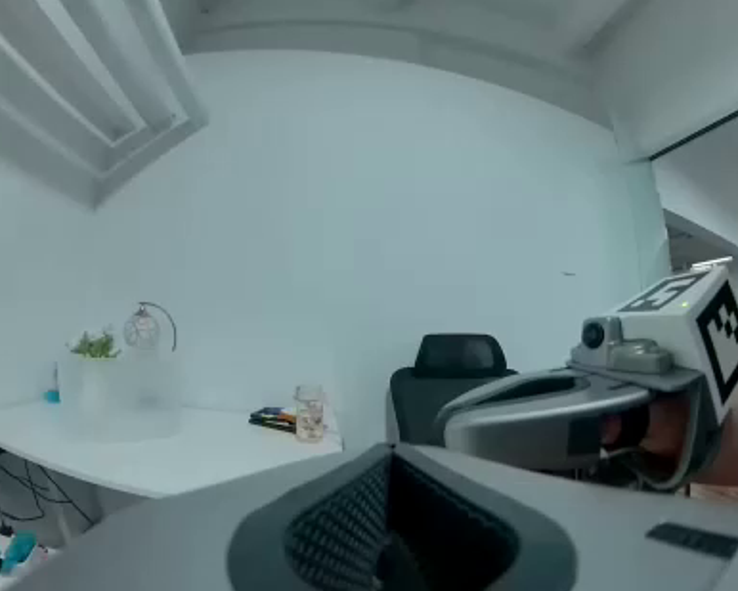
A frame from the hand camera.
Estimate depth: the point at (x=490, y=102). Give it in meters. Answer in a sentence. From where the picture was taken, the point at (x=490, y=102) is about 1.343 m away.
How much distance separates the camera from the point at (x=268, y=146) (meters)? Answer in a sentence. By my estimate, the point at (x=268, y=146) is 1.154 m from the camera.
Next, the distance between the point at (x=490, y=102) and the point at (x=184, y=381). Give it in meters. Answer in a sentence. The Euclidean distance from the point at (x=490, y=102) to the point at (x=184, y=381) measures 1.999 m.
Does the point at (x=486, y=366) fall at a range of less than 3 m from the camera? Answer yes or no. yes
